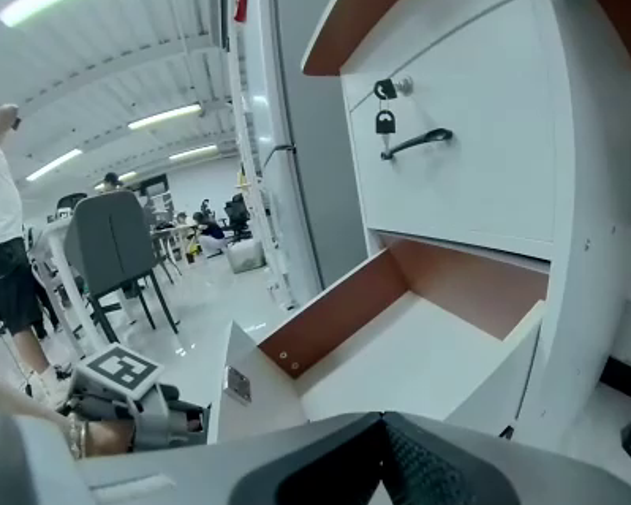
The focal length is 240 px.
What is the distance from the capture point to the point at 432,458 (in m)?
0.052

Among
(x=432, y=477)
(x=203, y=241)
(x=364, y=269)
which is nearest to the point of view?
(x=432, y=477)

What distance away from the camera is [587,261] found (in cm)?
10.6

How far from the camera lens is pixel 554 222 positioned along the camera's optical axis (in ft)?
0.340

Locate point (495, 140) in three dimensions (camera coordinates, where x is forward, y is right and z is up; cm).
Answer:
(13.6, 12.2, 8.8)

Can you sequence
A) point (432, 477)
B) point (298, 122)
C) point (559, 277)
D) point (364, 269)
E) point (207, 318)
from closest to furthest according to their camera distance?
1. point (432, 477)
2. point (559, 277)
3. point (364, 269)
4. point (298, 122)
5. point (207, 318)

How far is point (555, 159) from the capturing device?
0.095 m

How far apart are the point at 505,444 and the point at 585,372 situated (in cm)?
35.9

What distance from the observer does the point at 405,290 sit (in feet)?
1.338

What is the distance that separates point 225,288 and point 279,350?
1825 millimetres

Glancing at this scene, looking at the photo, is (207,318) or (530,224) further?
(207,318)

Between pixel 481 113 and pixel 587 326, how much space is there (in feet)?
0.763

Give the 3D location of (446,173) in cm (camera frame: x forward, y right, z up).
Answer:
(19.4, 11.5, 7.7)

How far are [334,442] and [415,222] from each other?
242 millimetres

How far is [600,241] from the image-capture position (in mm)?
109

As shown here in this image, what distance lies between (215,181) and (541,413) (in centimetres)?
544.4

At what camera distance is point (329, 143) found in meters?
0.702

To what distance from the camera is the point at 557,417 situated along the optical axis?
165 millimetres

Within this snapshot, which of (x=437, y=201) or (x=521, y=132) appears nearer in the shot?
(x=521, y=132)

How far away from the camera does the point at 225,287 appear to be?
2110 millimetres

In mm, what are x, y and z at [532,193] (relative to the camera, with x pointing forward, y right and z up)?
(117, 138, 46)

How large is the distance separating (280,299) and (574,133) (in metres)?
1.340

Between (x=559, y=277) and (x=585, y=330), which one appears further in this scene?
(x=585, y=330)
